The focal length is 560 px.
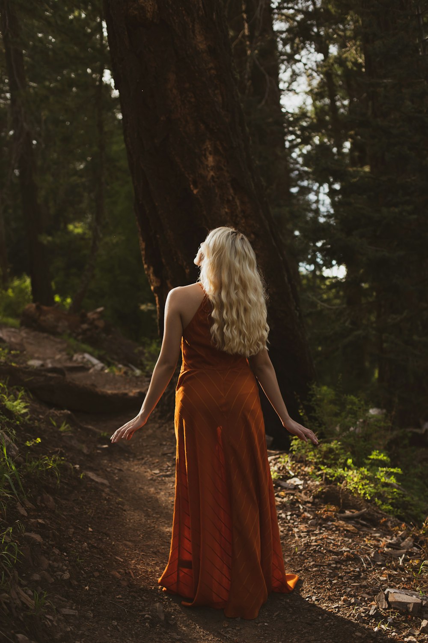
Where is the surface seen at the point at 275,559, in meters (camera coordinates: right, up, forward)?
(0.40, -1.56, 3.69)

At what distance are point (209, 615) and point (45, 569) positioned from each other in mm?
1027

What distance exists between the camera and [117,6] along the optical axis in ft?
18.7

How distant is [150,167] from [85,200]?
43.6 ft

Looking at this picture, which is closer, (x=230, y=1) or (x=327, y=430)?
(x=327, y=430)

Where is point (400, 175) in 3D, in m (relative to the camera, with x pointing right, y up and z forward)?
(2.93, 2.29, 8.85)

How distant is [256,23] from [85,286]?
816cm

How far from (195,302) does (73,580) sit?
1.80 meters

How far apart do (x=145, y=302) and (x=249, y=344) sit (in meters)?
16.9

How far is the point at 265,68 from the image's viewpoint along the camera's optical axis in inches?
484

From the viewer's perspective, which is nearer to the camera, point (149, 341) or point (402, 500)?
point (402, 500)

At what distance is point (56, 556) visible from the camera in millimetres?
3447

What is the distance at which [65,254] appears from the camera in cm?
2389

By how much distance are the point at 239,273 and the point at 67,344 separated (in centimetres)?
1021

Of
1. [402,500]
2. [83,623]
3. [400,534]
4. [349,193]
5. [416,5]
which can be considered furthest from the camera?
[349,193]

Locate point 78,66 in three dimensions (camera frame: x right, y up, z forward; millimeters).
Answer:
(-2990, 5608, 12406)

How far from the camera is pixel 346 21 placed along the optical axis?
11133 mm

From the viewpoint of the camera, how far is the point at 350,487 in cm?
513

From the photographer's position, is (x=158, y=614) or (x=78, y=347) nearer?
(x=158, y=614)

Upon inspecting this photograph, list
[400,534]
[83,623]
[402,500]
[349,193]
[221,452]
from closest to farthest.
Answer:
[83,623] → [221,452] → [400,534] → [402,500] → [349,193]

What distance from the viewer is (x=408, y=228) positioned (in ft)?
27.3

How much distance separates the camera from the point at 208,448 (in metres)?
3.50

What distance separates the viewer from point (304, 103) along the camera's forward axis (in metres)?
16.4
